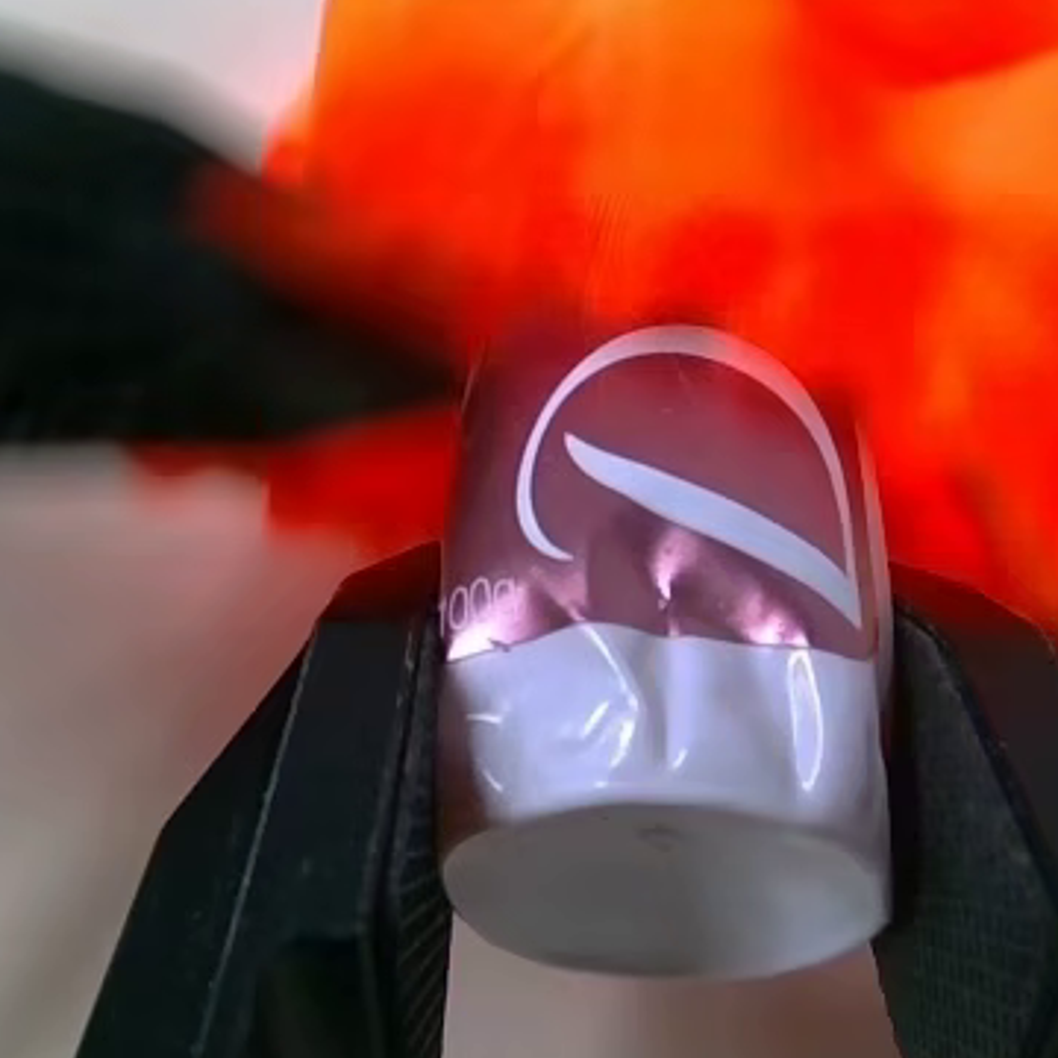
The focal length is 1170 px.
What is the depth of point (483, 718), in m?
0.07
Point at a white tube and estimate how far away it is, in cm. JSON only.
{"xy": [662, 703], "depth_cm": 6.6}
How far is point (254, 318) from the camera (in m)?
0.09
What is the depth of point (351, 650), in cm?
7.4
